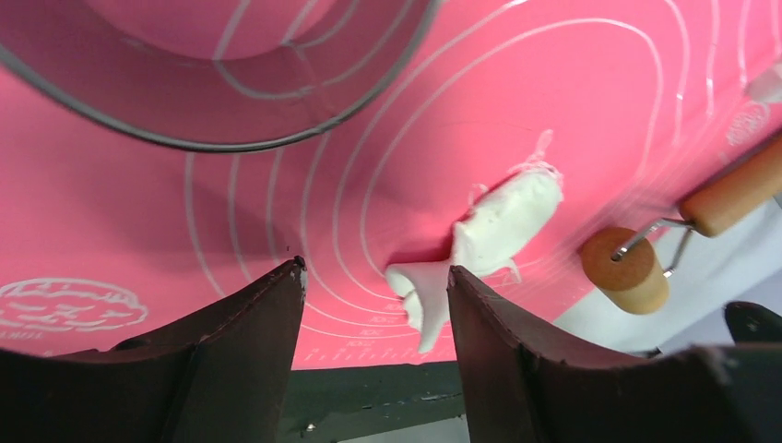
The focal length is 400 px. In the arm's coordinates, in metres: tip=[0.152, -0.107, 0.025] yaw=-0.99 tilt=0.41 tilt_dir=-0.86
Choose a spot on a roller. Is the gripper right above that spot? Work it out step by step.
Roller: at (620, 263)
Where the gripper would land: (357, 234)
Error right in the picture ≈ 0.152 m
Error up in the picture ≈ -0.067 m
Picture right, in the arm's axes = (cos(yaw), sin(yaw)) = (cos(-0.99), sin(-0.99)) = (0.549, -0.836)
Picture up, in the arm's axes = (-sin(yaw), cos(yaw)) = (0.836, 0.549)
Move = error right × picture right + error up × picture up = 0.152 × (0.549, -0.836) + (-0.067) × (0.836, 0.549) = (0.027, -0.164) m
Goal = tip + move = (0.152, -0.107) + (0.027, -0.164) = (0.179, -0.271) m
Distance to move = √(0.027² + (-0.164)²) = 0.166 m
Lined up (within 0.02 m)? 0.166 ≥ 0.02, so no
